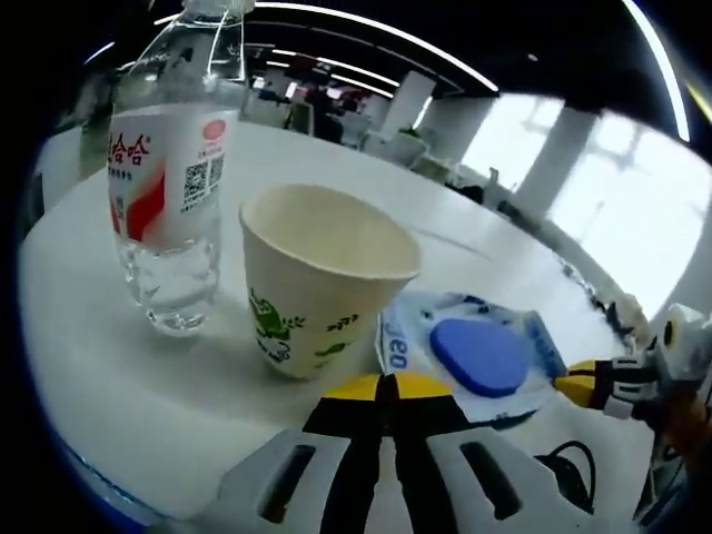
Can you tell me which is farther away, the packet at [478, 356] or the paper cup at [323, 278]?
packet
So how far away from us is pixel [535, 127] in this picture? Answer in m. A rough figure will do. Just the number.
2.3
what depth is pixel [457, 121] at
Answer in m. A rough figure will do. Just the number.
4.0
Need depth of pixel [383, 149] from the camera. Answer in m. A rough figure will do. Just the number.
2.3
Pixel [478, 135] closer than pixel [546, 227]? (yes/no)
no
